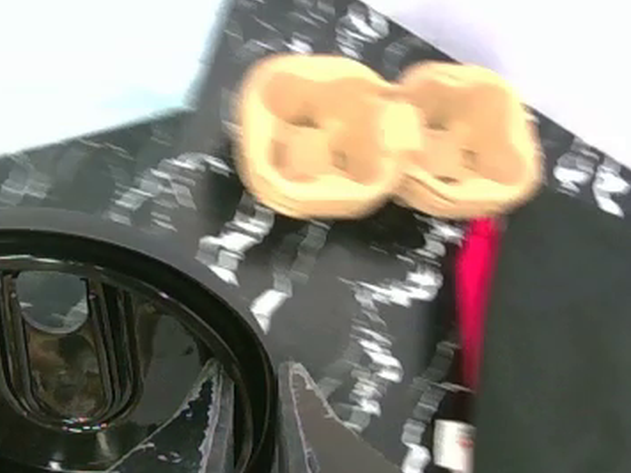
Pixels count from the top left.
Is pixel (171, 291) less than 23 cm out from the lens?
A) Yes
B) No
A
Is pixel (314, 371) less than 70 cm out from the lens?
A) No
B) Yes
B
Is pixel (100, 403) less than 31 cm out from the lens?
A) Yes
B) No
A
Is pixel (415, 206) less than 100 cm out from the lens?
A) No
B) Yes
B
